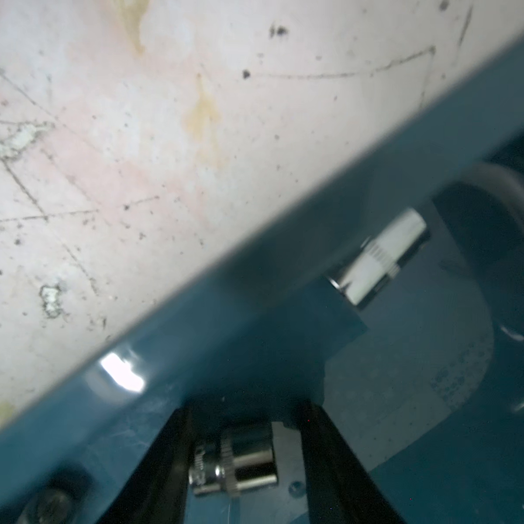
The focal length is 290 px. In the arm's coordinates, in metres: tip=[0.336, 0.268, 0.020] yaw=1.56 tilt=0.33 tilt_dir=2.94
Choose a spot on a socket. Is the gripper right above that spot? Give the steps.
Socket: pixel (234, 463)
Where the gripper would land: (245, 424)
Error right in the picture ≈ -0.004 m
Error up in the picture ≈ -0.006 m
Picture right, in the arm's axes = (cos(yaw), sin(yaw)) = (cos(1.56), sin(1.56)) = (0.011, 1.000)
Picture up, in the arm's axes = (-sin(yaw), cos(yaw)) = (-1.000, 0.011)
Move = error right · picture right + error up · picture up = -0.004 · (0.011, 1.000) + (-0.006) · (-1.000, 0.011) = (0.006, -0.004) m
Goal = tip + move = (0.336, 0.268) + (0.006, -0.004) = (0.342, 0.264) m
Distance to move = √(0.006² + (-0.004)²) = 0.007 m
Lined up (within 0.02 m)? 0.007 < 0.02, so yes
